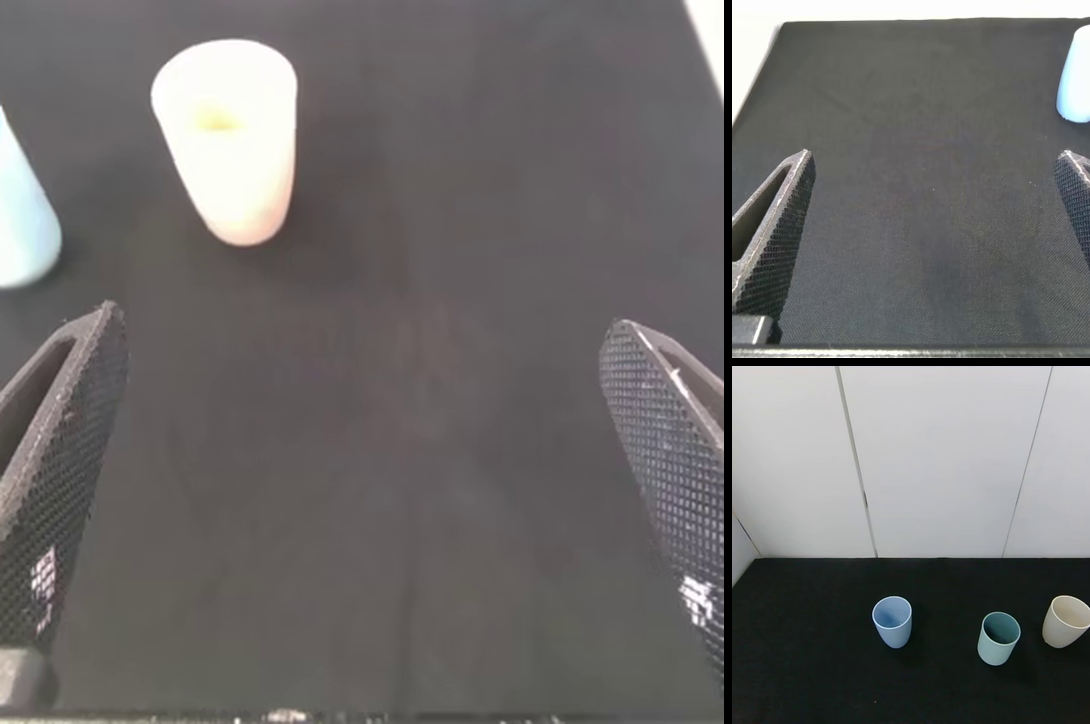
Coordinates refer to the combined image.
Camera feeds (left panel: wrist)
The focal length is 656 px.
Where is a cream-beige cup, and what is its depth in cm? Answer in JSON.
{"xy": [224, 137], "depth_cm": 33.9}
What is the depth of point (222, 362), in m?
0.393
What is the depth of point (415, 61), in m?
0.521
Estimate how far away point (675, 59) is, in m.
0.515
